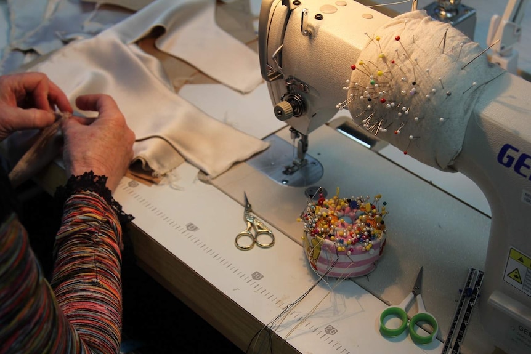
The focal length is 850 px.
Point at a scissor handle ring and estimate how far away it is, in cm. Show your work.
Location: (427, 321)
Endpoints: (420, 343), (425, 312)
Span in the image = sqrt((425 - 420)^2 + (343 - 312)^2) = 31 px
Actual span ≈ 4.0 cm
Distance = focal length * actual span / span in the image = 850 * 4.0 / 31 = 109.7 cm
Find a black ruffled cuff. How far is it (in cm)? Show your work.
Location: (94, 188)
Endpoints: (66, 181), (133, 217)
Span in the image = sqrt((133 - 66)^2 + (217 - 181)^2) = 76 px
Actual span ≈ 10.4 cm
Distance = focal length * actual span / span in the image = 850 * 10.4 / 76 = 116.3 cm
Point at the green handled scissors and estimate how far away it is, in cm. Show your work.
Location: (414, 319)
Endpoints: (411, 338), (421, 267)
Span in the image = sqrt((421 - 411)^2 + (338 - 267)^2) = 72 px
Actual span ≈ 9.0 cm
Distance = focal length * actual span / span in the image = 850 * 9.0 / 72 = 106.2 cm
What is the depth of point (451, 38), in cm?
97.5
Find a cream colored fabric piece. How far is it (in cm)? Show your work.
Location: (149, 105)
Endpoints: (64, 48), (234, 162)
Span in the image = sqrt((234 - 64)^2 + (162 - 48)^2) = 205 px
Actual span ≈ 33.2 cm
Distance = focal length * actual span / span in the image = 850 * 33.2 / 205 = 137.7 cm
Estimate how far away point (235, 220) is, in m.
1.199
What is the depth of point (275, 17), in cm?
110.5
